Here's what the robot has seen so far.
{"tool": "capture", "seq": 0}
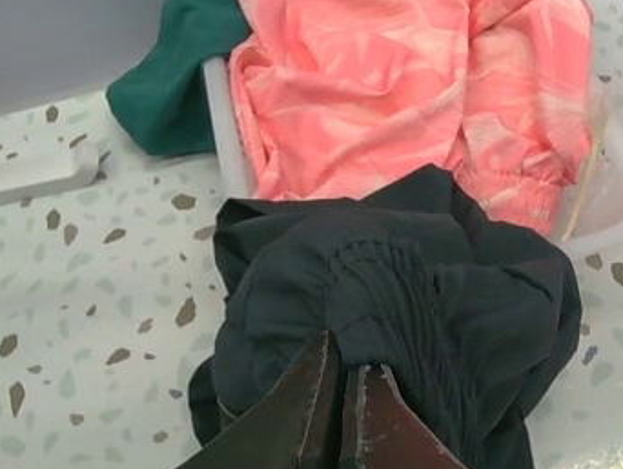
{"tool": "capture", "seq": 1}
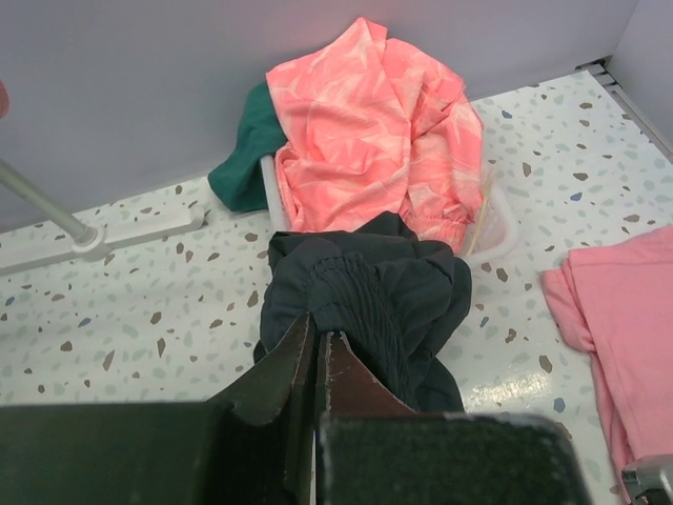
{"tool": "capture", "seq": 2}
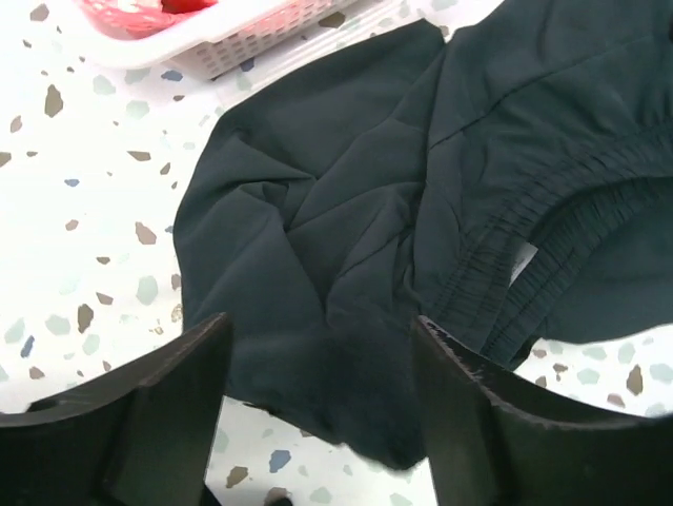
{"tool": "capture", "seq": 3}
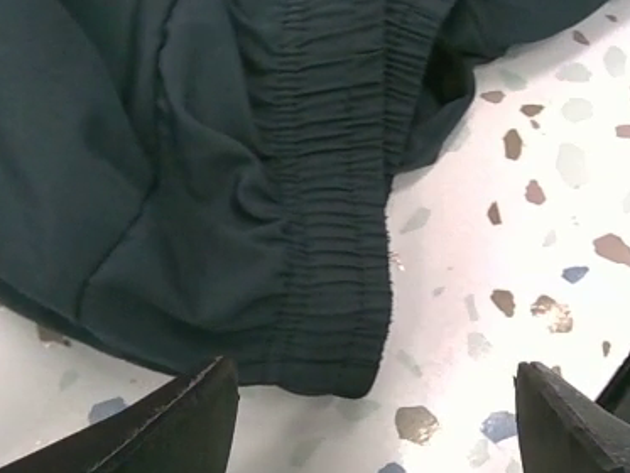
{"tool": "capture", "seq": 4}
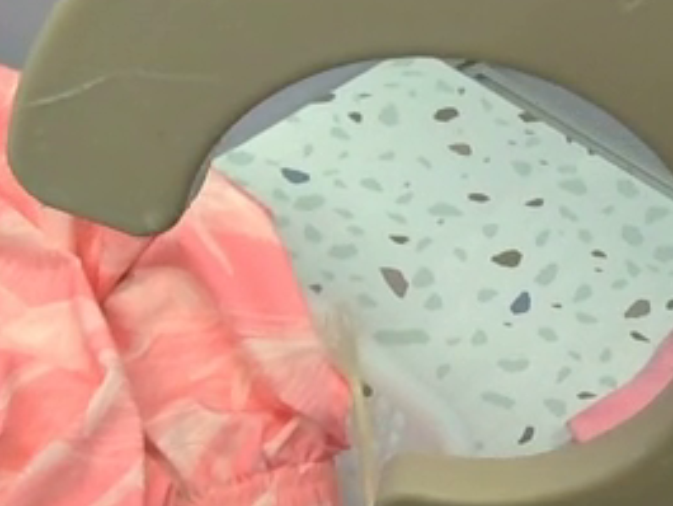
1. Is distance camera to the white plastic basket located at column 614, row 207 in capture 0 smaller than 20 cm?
no
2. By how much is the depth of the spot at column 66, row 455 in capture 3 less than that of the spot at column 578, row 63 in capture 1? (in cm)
61 cm
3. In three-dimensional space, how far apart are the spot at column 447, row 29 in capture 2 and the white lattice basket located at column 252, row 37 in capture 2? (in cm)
15 cm
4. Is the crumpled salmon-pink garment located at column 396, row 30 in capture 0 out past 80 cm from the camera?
no
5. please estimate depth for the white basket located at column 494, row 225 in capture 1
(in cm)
46 cm
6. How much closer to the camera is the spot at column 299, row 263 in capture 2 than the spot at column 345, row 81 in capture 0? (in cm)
28 cm
